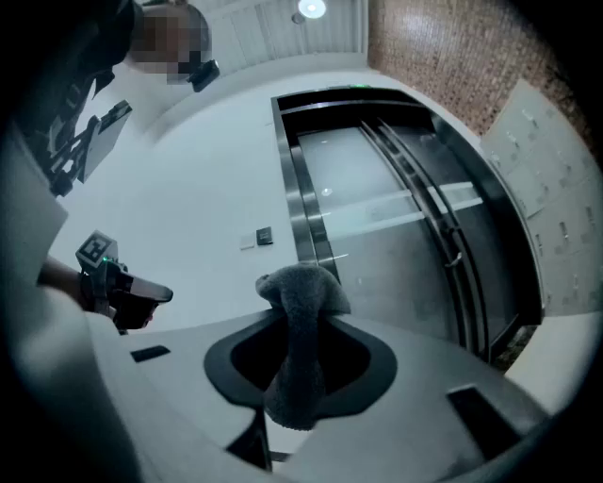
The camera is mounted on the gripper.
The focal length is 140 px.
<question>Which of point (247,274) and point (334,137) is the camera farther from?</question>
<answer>point (334,137)</answer>
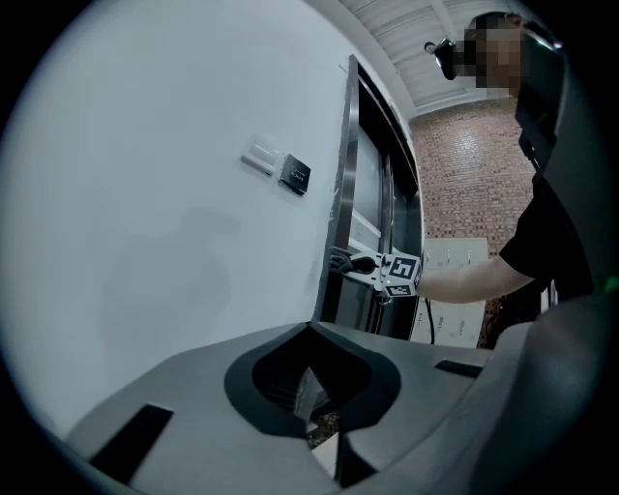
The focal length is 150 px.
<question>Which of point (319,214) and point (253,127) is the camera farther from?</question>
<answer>point (319,214)</answer>
